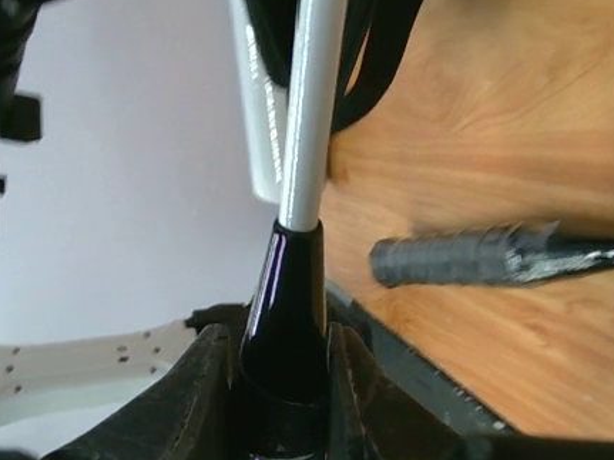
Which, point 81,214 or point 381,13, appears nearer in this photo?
point 381,13

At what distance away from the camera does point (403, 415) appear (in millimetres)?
88

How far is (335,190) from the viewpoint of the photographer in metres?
0.53

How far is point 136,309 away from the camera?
863mm

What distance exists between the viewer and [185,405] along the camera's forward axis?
0.301ft

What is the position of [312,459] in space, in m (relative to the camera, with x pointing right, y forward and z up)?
(0.001, 0.122, -0.047)

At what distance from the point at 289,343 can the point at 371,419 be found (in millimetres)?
35

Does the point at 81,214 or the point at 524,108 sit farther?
the point at 81,214

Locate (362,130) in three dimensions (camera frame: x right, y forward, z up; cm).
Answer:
(3.7, 42.3, 6.7)

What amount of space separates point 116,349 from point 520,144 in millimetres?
398

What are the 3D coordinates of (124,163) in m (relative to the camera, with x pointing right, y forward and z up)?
(-0.251, 0.832, 0.091)

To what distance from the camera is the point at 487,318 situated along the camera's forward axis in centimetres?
29.8

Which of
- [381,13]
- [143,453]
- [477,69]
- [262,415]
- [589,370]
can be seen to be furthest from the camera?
[477,69]

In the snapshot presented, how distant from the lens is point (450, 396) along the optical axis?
361 millimetres

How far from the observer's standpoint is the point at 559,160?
0.717ft

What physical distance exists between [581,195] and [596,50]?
48mm

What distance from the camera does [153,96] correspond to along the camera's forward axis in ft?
2.71

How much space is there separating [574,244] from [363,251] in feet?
0.98

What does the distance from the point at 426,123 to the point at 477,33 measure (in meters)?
0.07

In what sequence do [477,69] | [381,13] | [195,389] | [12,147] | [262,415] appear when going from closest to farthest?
[195,389] → [262,415] → [381,13] → [477,69] → [12,147]

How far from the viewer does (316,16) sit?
10.8 centimetres

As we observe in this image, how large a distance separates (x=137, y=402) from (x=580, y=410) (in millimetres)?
201

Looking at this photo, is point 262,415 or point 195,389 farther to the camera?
point 262,415
